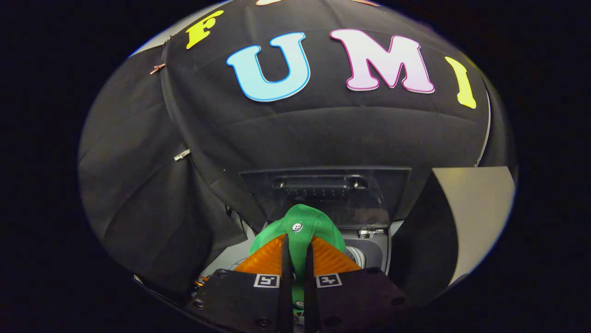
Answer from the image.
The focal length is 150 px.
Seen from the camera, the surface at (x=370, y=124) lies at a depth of 19 inches.
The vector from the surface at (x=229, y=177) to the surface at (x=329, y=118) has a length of 27 inches.
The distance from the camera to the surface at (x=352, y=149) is 22 inches.
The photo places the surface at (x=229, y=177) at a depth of 34 inches.
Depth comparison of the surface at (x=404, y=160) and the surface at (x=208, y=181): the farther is the surface at (x=208, y=181).
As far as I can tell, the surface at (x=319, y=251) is 4 inches from the camera.
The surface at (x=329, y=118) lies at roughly 20 inches from the camera.
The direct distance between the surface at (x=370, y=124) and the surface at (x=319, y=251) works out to 21 inches.
